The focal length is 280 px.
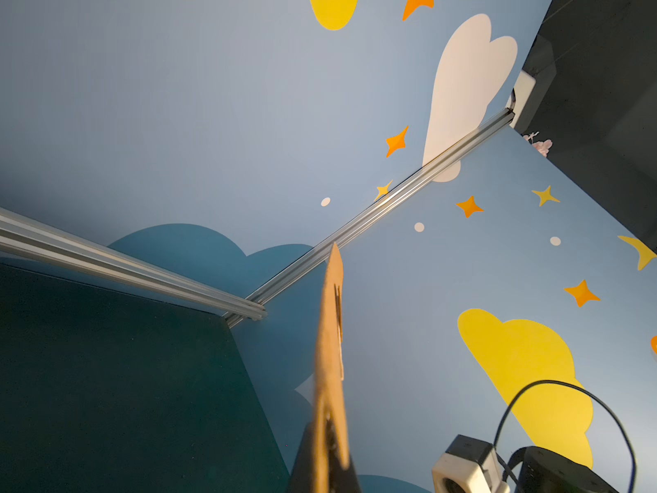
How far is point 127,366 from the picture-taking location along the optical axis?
394mm

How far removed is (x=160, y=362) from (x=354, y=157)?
0.504 m

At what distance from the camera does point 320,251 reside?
0.746 meters

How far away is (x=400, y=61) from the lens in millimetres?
463

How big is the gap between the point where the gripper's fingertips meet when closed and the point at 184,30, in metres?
0.355

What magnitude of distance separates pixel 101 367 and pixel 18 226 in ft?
0.620

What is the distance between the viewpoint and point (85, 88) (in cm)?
27.8

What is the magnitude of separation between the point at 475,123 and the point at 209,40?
0.664m

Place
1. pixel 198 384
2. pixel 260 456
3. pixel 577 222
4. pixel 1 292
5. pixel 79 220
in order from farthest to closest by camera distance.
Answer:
pixel 577 222, pixel 260 456, pixel 198 384, pixel 79 220, pixel 1 292

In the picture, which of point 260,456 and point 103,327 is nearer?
point 103,327

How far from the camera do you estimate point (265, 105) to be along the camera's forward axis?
0.391 meters

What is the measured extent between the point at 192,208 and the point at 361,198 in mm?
394

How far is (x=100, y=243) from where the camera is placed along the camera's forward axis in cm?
40.0

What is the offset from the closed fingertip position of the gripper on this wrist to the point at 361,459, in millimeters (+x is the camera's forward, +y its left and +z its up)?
(506, -77, -396)

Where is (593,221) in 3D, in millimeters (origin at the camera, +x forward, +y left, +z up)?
(650, -604, 51)

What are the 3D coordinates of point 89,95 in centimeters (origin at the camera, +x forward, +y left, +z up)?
(28.3, 24.1, 14.2)

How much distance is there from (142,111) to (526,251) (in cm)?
77.5

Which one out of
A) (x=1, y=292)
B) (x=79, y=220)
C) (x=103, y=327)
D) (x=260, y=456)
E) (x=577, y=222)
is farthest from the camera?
(x=577, y=222)

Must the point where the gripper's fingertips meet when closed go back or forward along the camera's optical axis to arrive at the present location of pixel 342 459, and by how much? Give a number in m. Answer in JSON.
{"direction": "back", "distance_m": 0.021}

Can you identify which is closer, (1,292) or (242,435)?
(1,292)

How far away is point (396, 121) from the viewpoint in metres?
0.561

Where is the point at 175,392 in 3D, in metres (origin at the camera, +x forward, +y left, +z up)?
(0.444, 0.260, -0.231)

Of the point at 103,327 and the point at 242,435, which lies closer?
the point at 103,327

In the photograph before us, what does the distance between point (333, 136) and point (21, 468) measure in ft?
1.783

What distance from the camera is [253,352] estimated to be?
0.731 m

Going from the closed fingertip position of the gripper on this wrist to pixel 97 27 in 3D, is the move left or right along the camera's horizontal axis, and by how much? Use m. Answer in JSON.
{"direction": "left", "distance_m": 0.203}

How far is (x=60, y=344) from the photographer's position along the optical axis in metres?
0.332
